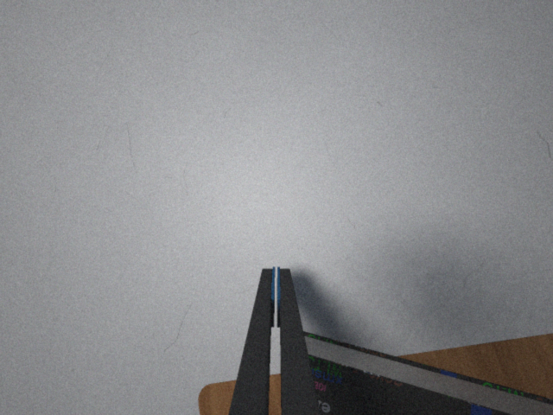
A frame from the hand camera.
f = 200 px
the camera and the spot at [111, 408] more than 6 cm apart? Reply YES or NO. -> YES
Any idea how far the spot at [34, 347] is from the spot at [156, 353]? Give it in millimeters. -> 107
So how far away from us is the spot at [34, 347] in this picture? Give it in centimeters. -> 15.0
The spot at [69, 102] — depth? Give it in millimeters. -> 173
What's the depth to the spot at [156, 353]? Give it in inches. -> 5.1
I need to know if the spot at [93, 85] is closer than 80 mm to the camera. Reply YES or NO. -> NO
